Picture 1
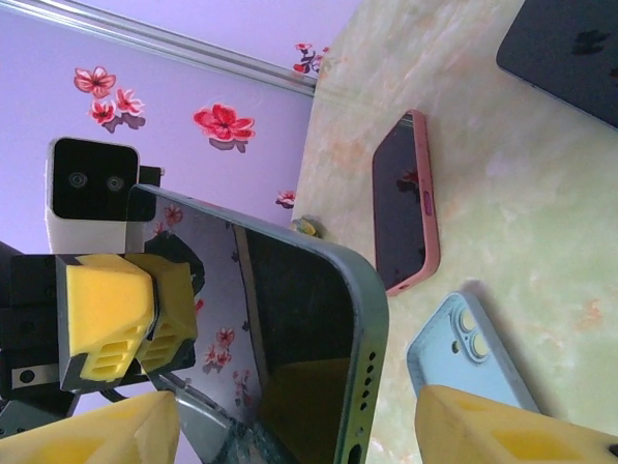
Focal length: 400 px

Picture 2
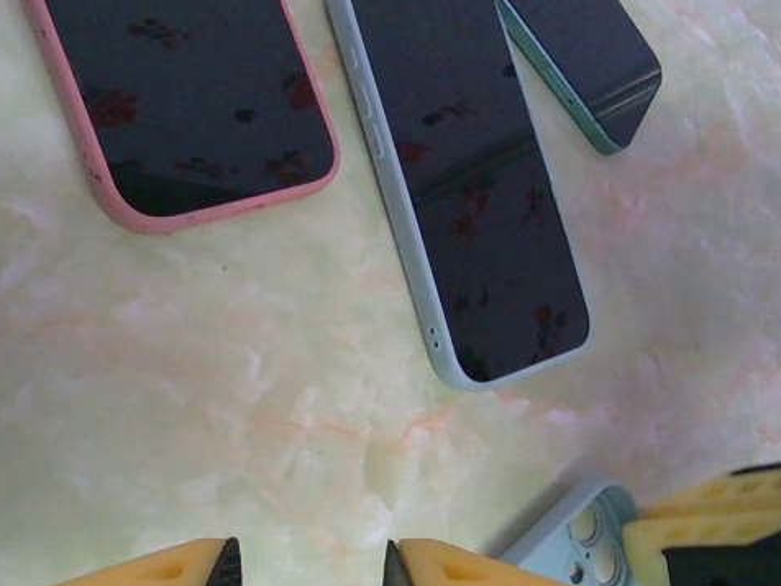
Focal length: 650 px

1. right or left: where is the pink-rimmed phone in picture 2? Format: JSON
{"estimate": "left"}
